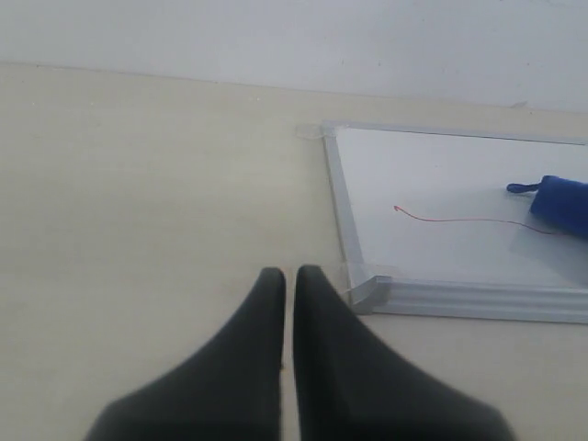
the bare table seen at (x=139, y=231) distance from viewpoint	0.393 m
pixel of the whiteboard	(x=432, y=175)
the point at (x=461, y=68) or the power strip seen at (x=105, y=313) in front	not in this picture
which farther the point at (x=400, y=340) or the point at (x=373, y=111)	the point at (x=373, y=111)
estimated depth of the point at (x=91, y=33)	0.638 m
